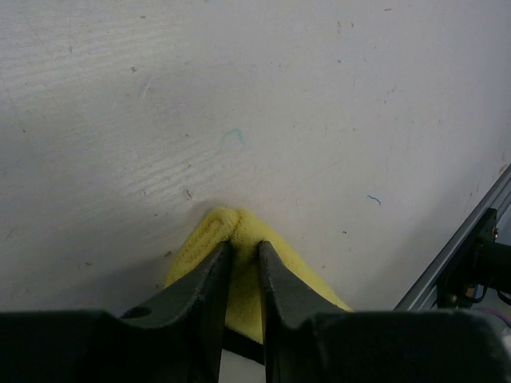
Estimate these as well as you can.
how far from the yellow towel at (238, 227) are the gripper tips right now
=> 9 mm
